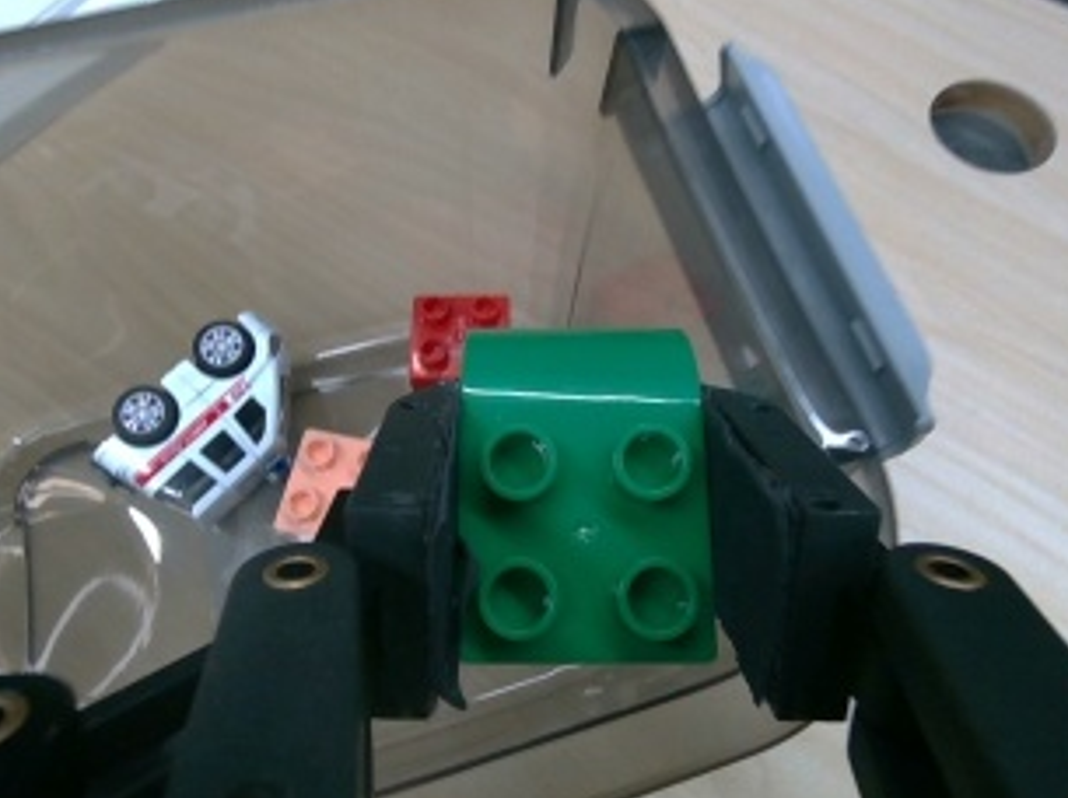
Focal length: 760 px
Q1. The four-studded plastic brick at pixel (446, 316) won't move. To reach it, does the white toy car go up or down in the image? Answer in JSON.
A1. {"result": "up"}

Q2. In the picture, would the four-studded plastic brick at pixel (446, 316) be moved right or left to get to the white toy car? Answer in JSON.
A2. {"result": "left"}

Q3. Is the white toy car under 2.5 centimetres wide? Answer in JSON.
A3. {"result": false}

